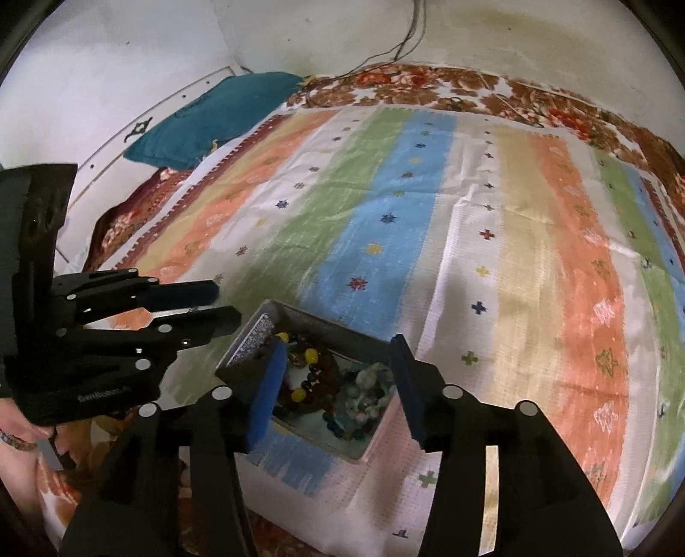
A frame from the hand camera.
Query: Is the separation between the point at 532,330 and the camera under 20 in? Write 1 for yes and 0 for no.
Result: 1
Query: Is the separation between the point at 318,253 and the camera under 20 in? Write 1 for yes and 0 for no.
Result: 1
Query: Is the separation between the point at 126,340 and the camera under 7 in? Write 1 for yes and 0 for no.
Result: 1
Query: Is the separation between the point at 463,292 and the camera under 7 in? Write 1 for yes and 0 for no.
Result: 0
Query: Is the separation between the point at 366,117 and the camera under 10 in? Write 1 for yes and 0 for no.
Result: 0
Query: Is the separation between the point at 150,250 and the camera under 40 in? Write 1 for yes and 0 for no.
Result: 1
